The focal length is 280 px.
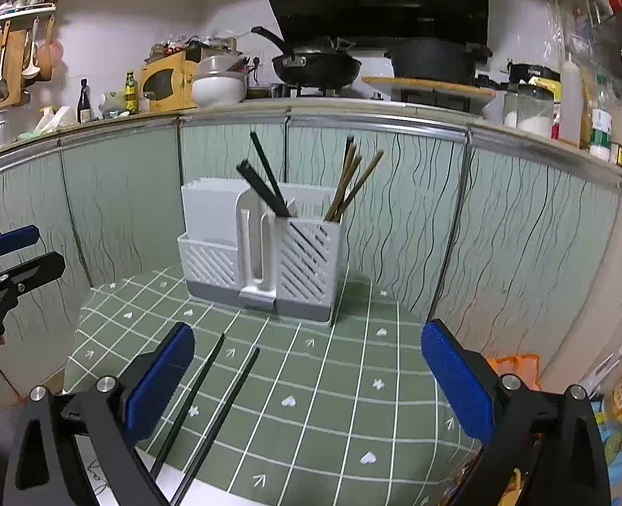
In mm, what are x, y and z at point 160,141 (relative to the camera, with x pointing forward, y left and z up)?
(812, 513, 379)

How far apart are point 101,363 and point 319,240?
34.9 cm

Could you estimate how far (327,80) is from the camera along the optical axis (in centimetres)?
83.4

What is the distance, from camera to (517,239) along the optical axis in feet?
1.672

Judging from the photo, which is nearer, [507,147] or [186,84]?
[507,147]

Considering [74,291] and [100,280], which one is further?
[100,280]

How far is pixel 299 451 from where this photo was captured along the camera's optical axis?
232 mm

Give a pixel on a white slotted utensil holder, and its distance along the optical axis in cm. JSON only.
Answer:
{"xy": [262, 253], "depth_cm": 36.8}

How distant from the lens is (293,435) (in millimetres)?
248

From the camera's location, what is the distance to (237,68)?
0.725 metres

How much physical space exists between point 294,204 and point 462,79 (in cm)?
67.7

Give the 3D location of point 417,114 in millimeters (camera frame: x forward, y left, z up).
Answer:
(529, -233, 299)

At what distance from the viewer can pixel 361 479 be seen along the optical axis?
20.2cm

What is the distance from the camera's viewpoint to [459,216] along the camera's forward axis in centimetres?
56.2

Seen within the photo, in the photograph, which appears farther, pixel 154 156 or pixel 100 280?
pixel 154 156

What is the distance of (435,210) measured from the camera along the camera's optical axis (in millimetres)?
595

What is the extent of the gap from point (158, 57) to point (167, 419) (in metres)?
1.475

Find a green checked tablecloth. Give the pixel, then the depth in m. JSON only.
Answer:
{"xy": [332, 390], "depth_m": 0.304}

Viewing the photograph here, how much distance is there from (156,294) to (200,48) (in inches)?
41.70
